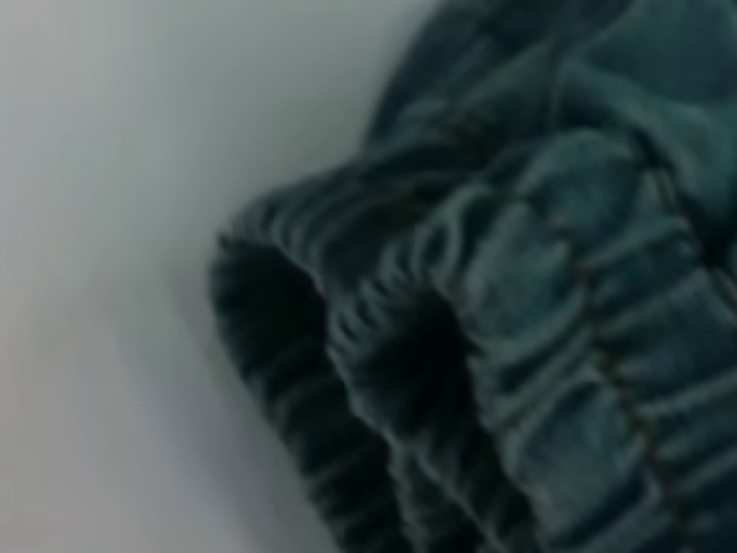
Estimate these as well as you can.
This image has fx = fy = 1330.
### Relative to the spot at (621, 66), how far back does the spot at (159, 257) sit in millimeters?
39 mm

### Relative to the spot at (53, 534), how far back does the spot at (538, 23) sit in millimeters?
48 mm

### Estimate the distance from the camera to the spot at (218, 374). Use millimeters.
226 mm

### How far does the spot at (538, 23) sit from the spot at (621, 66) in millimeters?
64 mm

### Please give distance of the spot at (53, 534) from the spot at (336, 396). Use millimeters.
47 mm

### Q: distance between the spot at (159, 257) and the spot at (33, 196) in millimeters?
24 mm

